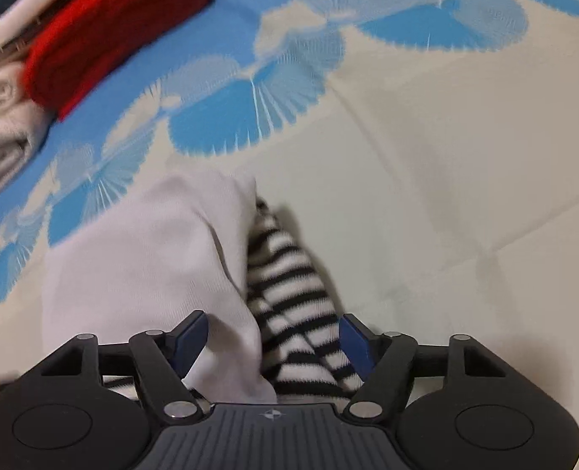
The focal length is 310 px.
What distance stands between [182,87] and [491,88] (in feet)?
1.411

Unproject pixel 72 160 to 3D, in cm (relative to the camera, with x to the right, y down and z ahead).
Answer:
(-43.1, -15.4, 51.2)

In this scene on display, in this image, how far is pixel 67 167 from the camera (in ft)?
1.680

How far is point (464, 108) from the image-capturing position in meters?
0.232

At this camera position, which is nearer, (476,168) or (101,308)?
(101,308)

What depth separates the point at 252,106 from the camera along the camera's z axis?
1.114ft

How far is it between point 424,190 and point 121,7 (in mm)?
780

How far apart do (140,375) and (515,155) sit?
0.890 feet

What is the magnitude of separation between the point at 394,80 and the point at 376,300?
0.710ft

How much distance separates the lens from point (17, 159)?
2.281 feet

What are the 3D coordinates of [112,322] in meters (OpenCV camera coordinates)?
(-0.100, 0.050, 0.155)

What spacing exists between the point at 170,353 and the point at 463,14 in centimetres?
46.4

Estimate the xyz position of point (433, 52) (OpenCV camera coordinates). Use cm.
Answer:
(15.8, -19.8, 27.6)

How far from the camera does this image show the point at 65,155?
1.814ft

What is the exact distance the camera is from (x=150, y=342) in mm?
80

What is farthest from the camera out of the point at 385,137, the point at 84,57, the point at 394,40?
the point at 84,57

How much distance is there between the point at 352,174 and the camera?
0.244 m

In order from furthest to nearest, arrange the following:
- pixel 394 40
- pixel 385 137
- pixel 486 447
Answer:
pixel 394 40 → pixel 385 137 → pixel 486 447

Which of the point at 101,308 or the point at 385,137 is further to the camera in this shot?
the point at 385,137

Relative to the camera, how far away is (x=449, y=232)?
0.196 m

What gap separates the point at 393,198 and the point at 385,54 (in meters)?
0.192

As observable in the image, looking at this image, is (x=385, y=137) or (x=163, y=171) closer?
(x=385, y=137)

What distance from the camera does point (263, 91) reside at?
13.62 inches
